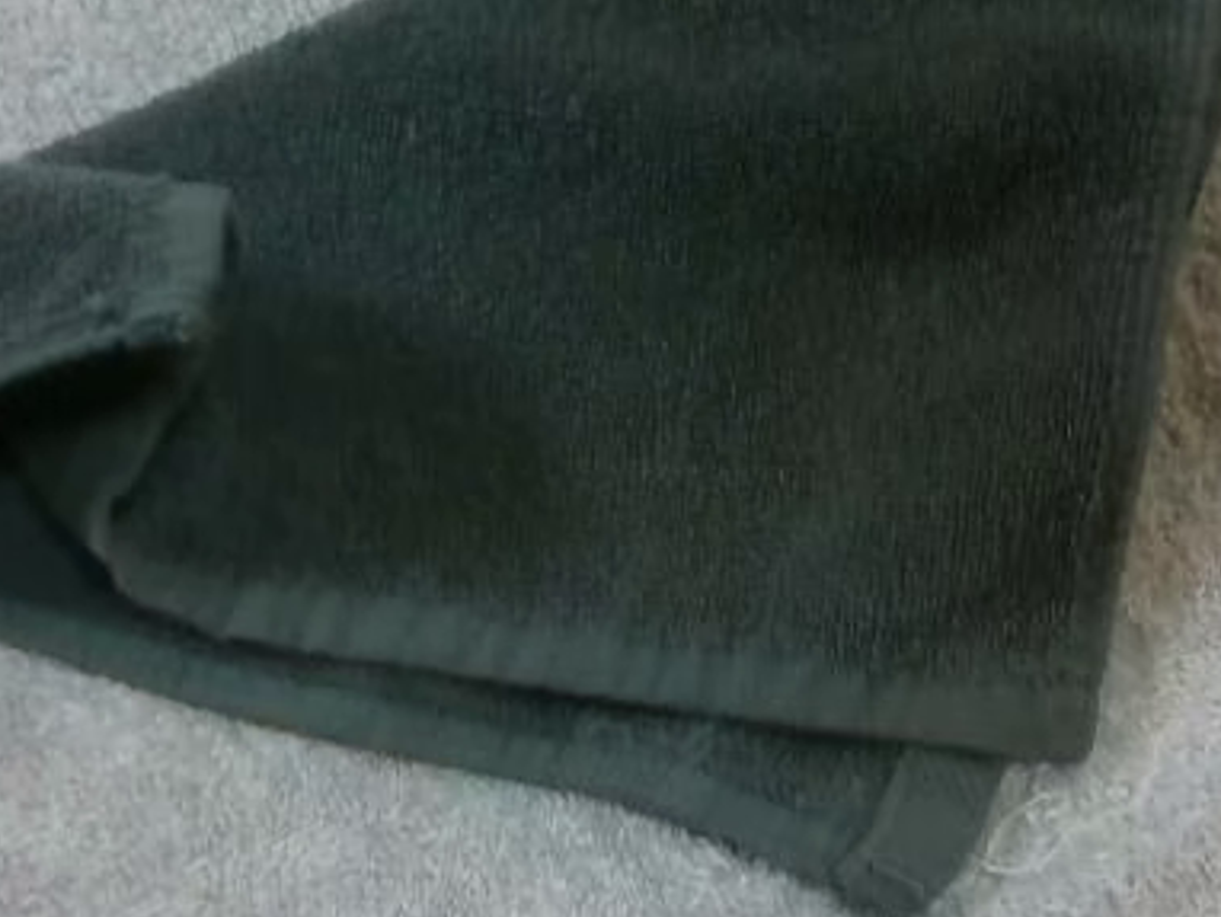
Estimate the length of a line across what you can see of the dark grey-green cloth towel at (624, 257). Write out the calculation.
Real size ≈ 19.4 cm
Edges: (95, 128), (1156, 388)
Apparent size = √((1156 − 95)² + (388 − 128)²) = 1092 px
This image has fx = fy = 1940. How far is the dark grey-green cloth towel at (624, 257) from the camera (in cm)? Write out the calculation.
Distance = focal length × real size / apparent size = 1940 × 19.4 / 1092 = 34.5 cm
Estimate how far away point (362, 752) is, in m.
0.326
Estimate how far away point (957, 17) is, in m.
0.356
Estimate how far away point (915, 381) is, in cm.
34.4
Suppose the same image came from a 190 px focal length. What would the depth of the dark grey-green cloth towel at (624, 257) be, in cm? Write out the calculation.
Distance = focal length × real size / apparent size = 190 × 19.4 / 1092 = 3.4 cm
